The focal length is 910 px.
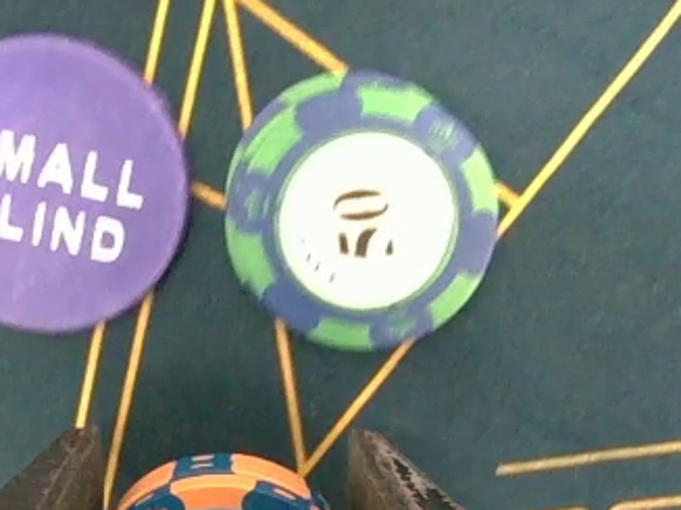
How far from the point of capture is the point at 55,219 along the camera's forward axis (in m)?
0.144

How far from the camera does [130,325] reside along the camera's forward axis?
152 mm

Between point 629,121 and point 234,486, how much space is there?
0.275 ft

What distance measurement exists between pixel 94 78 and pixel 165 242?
0.028 m

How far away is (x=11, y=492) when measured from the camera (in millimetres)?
106

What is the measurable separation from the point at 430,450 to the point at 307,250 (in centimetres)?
4.4

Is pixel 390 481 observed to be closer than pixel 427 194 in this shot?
Yes

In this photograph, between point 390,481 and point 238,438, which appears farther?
point 238,438

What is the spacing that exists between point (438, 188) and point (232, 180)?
3.2 centimetres

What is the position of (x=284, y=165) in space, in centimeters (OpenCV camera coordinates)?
(-0.9, -1.3, 13.8)

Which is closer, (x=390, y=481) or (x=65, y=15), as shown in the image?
(x=390, y=481)

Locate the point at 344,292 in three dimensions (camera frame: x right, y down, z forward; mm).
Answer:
(0, 6, 141)

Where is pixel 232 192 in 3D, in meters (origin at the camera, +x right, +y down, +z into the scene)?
(-0.017, -0.010, 0.142)

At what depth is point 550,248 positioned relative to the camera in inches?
6.02

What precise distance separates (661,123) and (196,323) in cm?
8.1

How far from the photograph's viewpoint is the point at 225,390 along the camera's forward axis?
0.507 ft

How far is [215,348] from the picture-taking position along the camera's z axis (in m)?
0.153

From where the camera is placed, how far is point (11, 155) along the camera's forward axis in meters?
0.142

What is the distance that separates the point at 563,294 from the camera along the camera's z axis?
154mm

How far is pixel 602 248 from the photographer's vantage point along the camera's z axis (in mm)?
153

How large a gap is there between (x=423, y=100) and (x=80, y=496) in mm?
76
